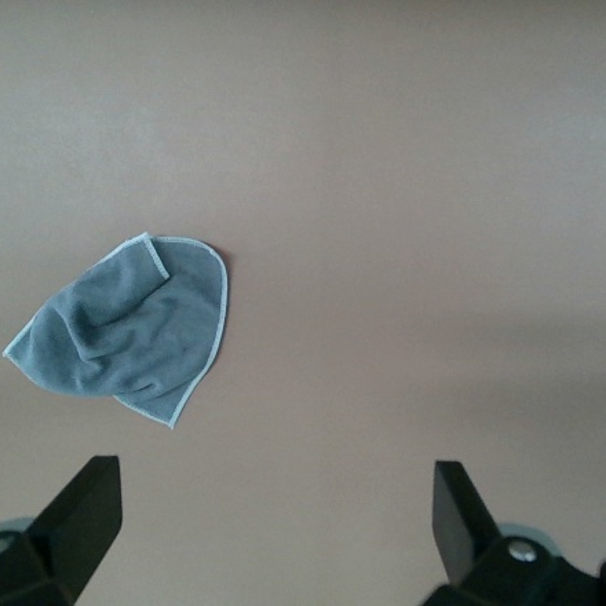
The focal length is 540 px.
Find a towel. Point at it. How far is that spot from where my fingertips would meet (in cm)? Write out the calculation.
Where the fingertips would meet: at (282, 471), depth ≈ 16.4 cm
Towel: at (131, 333), depth ≈ 58.2 cm
Forward = object depth - fingertip depth = 58.2 - 16.4 = 41.8 cm
Right of the fingertips ≈ -19.3 cm
Down from the fingertips ≈ 0.2 cm
Distance = √(forward² + right² + down²) = √(41.8² + (-19.3)² + 0.2²) = 46.0 cm
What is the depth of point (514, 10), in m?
0.535
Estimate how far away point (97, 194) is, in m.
0.579
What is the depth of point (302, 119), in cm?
55.8
